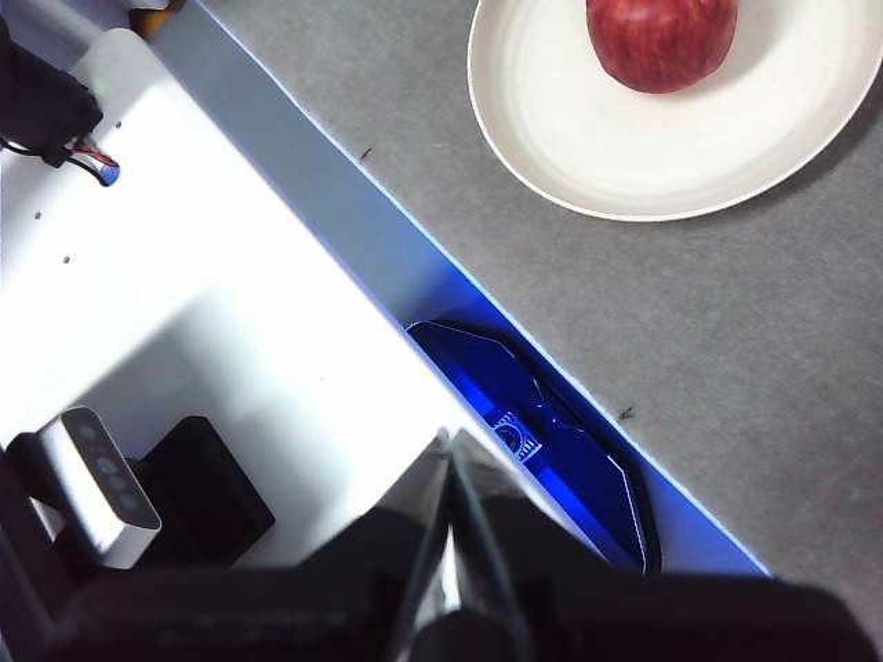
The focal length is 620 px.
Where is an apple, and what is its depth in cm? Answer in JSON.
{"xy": [662, 40], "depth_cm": 27.7}
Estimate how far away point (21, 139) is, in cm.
42.2
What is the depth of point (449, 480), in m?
0.111
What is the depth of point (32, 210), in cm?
45.8
